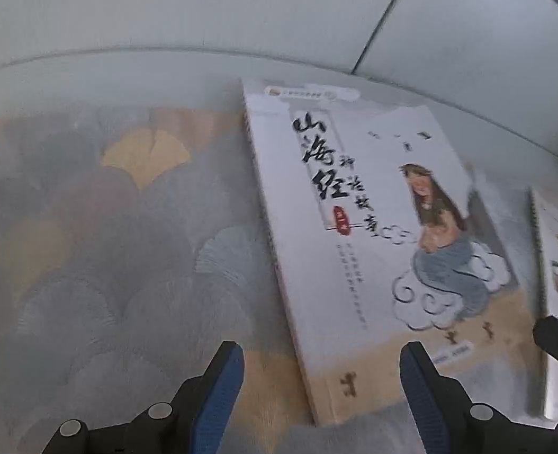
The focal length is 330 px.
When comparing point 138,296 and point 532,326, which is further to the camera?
point 532,326

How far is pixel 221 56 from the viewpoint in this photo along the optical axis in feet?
0.76

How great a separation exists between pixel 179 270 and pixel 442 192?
18.0 cm

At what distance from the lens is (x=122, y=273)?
0.14 m

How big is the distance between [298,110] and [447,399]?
19.6 centimetres

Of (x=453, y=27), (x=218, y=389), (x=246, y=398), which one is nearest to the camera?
(x=218, y=389)

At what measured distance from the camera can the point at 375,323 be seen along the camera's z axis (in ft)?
0.49

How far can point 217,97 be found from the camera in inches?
8.11

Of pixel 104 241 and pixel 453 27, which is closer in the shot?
pixel 104 241

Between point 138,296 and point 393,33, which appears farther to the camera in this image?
point 393,33

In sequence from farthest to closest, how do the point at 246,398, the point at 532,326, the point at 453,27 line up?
the point at 453,27
the point at 532,326
the point at 246,398

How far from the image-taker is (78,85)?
0.626 feet

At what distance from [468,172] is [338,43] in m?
0.15

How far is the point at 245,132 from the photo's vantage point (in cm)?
19.3

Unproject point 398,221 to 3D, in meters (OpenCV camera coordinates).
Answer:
(0.071, -0.004, 0.185)

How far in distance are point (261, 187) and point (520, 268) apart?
19.8 cm

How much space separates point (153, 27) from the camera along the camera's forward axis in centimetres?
21.8

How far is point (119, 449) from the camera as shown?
6.1cm

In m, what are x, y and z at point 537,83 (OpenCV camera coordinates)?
(0.269, -0.169, 0.244)

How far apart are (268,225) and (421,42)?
22.0cm

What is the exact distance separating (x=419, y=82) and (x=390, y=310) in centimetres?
23.6

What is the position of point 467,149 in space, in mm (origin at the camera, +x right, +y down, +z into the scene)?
(165, -74, 249)

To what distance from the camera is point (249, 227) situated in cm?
16.1
